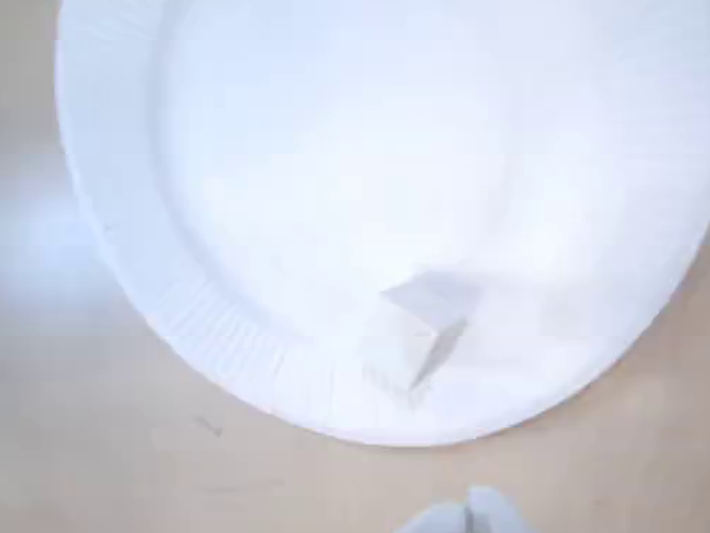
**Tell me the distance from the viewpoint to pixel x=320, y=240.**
20.5 centimetres

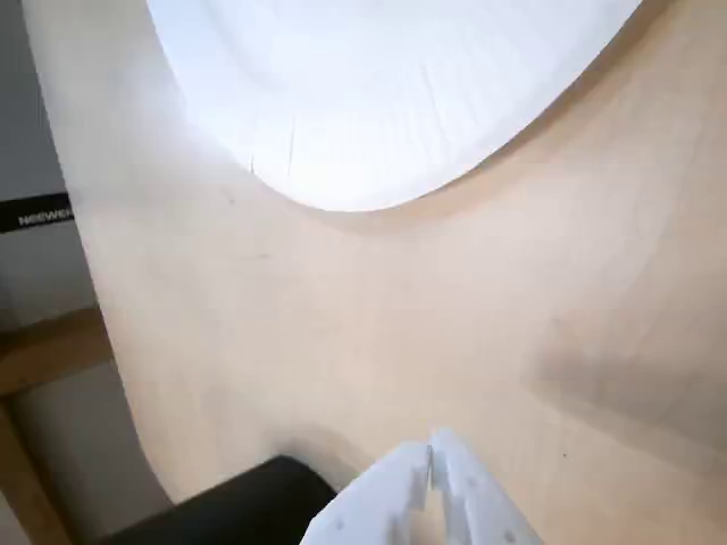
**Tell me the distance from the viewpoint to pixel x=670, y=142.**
11.6 centimetres

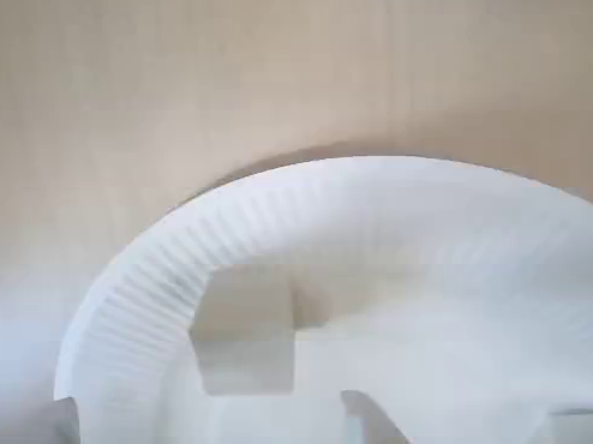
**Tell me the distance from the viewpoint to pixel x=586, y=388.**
14.6 centimetres

